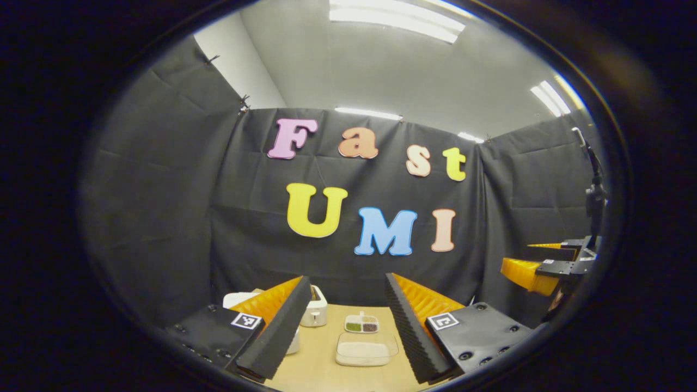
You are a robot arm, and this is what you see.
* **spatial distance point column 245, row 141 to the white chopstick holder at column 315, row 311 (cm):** 127
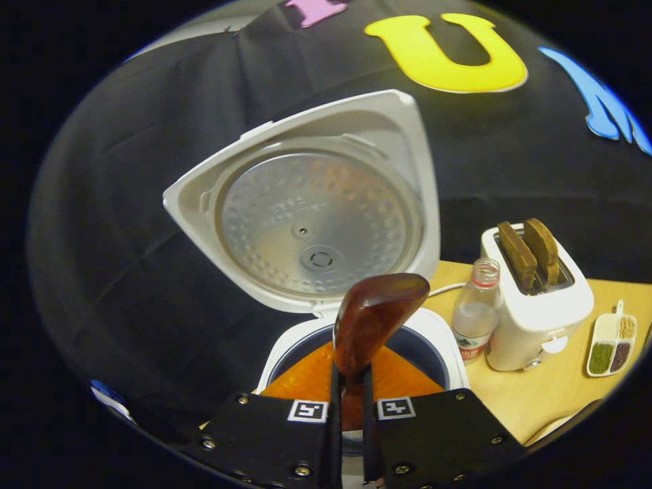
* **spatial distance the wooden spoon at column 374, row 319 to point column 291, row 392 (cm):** 6
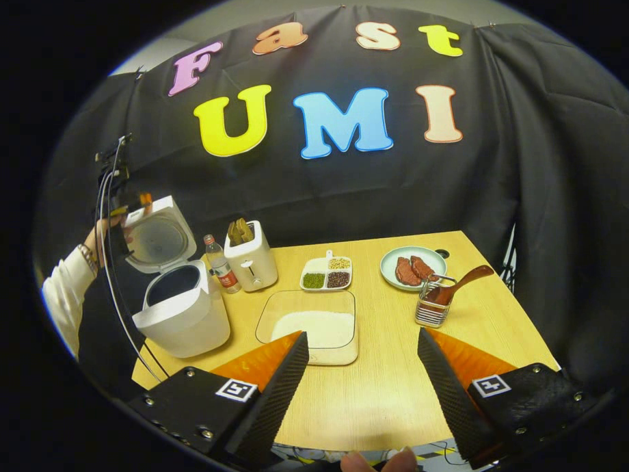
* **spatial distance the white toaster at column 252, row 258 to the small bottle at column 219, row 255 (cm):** 11
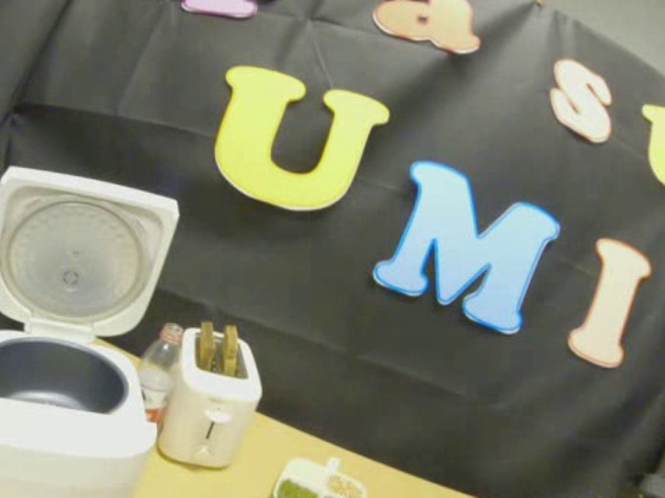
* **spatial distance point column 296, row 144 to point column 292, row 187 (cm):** 11
